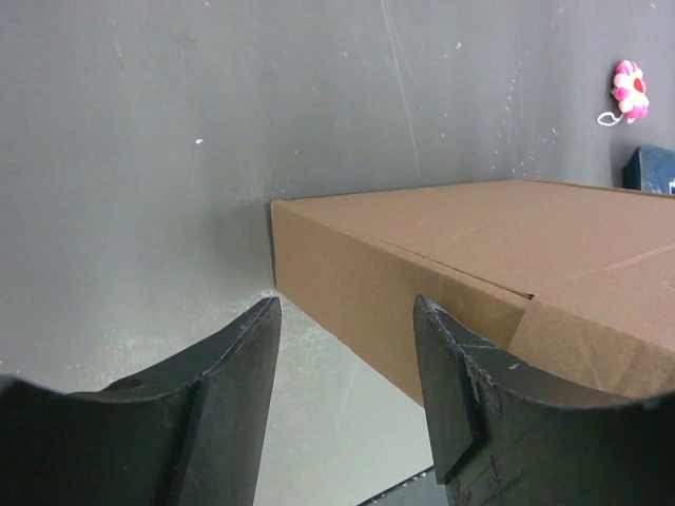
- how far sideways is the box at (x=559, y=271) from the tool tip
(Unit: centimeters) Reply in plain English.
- The left/right gap between the gripper fingers and the box at (x=559, y=271) measures 7.1 centimeters to the right.
